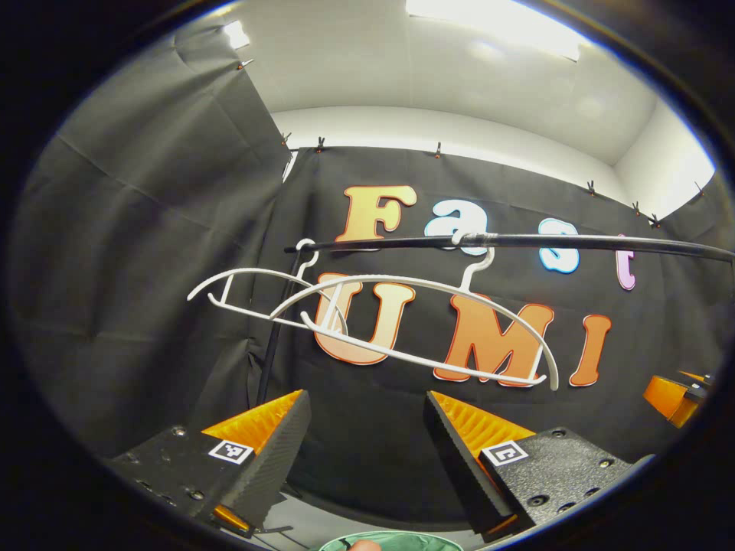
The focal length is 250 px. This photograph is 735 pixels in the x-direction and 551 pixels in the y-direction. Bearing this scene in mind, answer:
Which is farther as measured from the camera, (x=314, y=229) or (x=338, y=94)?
(x=338, y=94)

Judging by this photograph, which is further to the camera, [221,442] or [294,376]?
[294,376]

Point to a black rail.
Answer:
(534, 243)

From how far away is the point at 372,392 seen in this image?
0.711m

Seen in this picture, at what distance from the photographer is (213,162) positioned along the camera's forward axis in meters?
0.586

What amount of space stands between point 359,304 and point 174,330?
59.4cm

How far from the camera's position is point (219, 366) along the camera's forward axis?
736 mm

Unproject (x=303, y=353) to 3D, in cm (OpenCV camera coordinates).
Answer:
(-22.2, 30.4, 78.8)

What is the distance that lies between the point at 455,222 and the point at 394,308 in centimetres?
37.2

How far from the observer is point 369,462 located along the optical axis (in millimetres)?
644

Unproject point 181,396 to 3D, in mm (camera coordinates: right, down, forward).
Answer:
(-601, 436, 523)

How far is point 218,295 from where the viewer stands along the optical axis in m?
0.734

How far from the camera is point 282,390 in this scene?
812 mm

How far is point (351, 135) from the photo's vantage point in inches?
63.84

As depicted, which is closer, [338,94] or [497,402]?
[497,402]

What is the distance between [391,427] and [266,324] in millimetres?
613

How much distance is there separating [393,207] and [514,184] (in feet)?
1.559

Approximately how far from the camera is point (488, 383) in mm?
635
